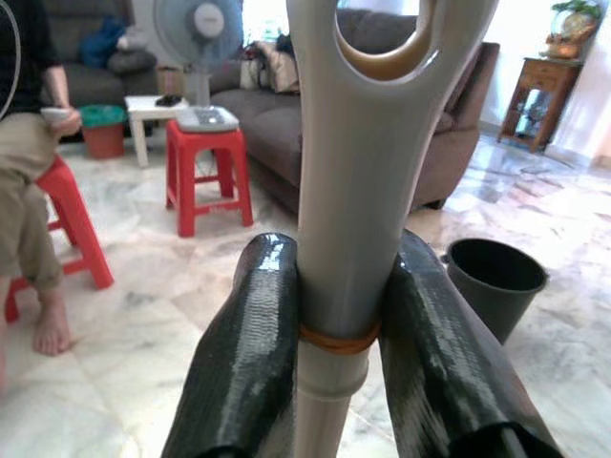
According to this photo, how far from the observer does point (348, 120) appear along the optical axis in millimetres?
61

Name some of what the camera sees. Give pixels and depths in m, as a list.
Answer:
- seated person (24, 143): 0.937 m
- broom handle (358, 190): 0.067 m

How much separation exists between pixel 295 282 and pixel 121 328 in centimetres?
124.0

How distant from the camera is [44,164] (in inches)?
39.75

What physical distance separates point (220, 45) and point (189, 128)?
30.6 cm

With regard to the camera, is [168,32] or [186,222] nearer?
[168,32]

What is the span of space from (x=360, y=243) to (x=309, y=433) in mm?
70

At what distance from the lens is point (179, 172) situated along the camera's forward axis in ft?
4.864

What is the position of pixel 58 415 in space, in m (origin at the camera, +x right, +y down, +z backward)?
(-0.584, 0.446, -0.918)

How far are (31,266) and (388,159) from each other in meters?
1.175

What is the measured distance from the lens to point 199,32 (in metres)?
1.255

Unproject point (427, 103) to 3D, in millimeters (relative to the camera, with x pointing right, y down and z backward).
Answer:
(19, -20, -62)

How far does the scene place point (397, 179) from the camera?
6.9cm

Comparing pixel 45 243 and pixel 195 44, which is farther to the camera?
pixel 195 44

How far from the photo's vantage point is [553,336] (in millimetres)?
1229

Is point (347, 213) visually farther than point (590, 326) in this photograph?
No

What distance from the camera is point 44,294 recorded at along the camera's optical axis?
110.2 centimetres

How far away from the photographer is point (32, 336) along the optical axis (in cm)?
110.5
